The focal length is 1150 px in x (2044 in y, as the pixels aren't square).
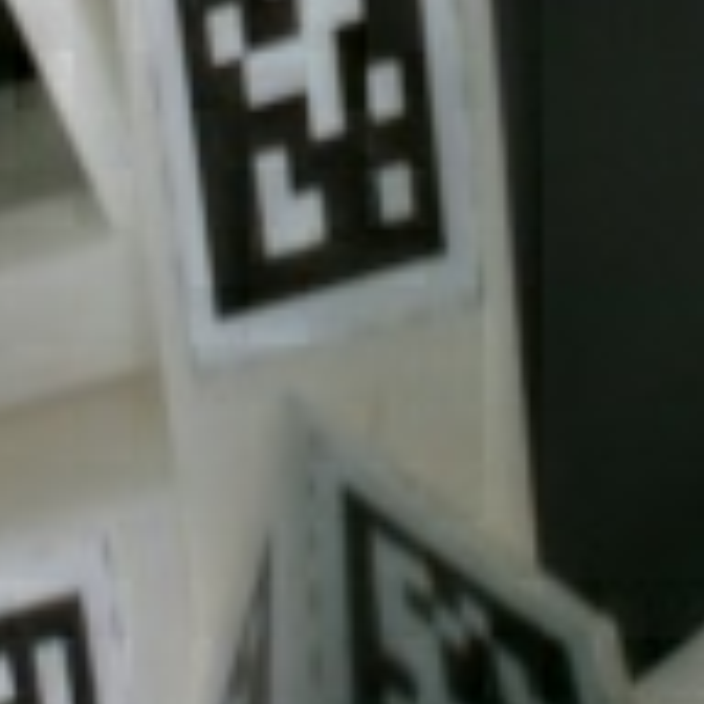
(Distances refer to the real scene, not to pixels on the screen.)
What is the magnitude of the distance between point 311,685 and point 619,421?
0.465 ft

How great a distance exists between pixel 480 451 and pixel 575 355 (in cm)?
10.7

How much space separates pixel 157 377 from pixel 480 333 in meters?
0.029

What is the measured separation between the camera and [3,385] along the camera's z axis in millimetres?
106

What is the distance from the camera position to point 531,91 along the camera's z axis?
192 mm

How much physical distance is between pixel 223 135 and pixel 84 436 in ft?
0.073

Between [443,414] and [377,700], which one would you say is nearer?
[377,700]

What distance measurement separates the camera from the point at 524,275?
0.198 m

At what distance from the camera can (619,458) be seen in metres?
0.206

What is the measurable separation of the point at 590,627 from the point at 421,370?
1.8cm

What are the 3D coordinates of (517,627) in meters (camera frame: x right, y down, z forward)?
(0.012, 0.012, 0.089)

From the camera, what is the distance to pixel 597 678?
0.090 meters

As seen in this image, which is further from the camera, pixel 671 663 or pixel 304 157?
pixel 671 663

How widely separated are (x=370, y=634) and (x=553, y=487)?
13.3cm

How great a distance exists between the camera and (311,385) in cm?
9.7

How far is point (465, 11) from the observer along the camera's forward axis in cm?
9.1

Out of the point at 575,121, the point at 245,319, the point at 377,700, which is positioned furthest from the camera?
the point at 575,121

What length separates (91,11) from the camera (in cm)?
10.2

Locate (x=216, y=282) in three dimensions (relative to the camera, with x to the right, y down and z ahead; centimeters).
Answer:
(-1.1, -0.3, 9.6)

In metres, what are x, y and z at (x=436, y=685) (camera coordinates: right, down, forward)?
(0.006, 0.012, 0.079)

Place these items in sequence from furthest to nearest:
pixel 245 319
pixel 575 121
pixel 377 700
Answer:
pixel 575 121
pixel 245 319
pixel 377 700

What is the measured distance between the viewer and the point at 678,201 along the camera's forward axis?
196 millimetres
